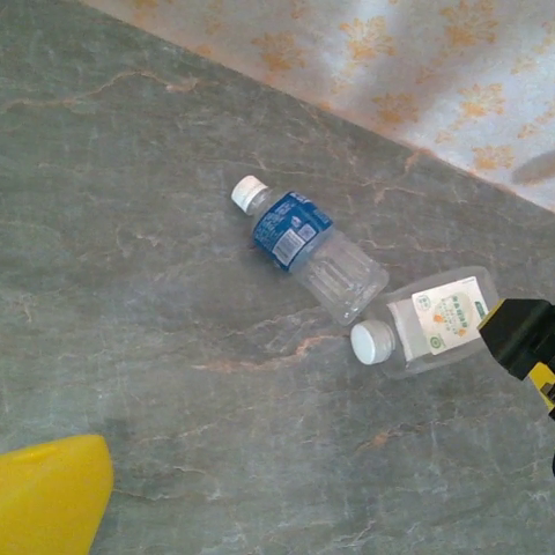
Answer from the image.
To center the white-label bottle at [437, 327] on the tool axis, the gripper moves 10.1cm to the right and 15.8cm down.
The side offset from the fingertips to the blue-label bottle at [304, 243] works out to 2.3cm to the left.
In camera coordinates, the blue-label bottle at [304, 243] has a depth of 38.8cm.
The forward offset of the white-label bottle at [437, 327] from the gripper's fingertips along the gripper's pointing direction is 30.0cm.
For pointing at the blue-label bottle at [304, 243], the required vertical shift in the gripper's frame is down.
